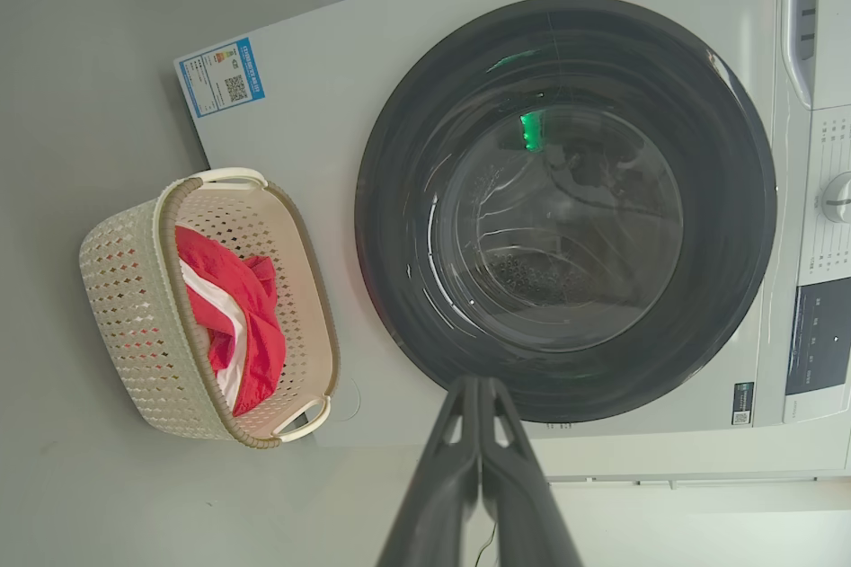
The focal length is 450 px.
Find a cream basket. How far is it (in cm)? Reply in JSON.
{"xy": [240, 211], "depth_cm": 50.8}
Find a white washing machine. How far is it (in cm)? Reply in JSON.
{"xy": [580, 169], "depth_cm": 49.7}
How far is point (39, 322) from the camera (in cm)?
36.7
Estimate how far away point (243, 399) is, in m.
0.47
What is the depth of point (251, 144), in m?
0.52
